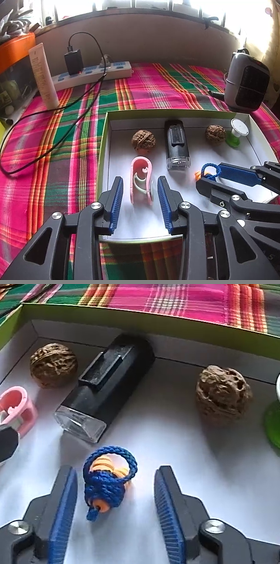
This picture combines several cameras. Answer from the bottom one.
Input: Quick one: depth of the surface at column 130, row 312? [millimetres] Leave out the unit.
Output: 154
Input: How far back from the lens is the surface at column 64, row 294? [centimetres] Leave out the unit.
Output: 24.1
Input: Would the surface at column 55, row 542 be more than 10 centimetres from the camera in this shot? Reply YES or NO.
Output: NO.
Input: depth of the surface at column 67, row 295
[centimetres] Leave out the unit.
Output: 23.8
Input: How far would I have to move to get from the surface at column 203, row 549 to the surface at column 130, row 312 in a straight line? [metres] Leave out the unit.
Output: 0.130
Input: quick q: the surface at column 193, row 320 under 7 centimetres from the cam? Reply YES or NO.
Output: NO.
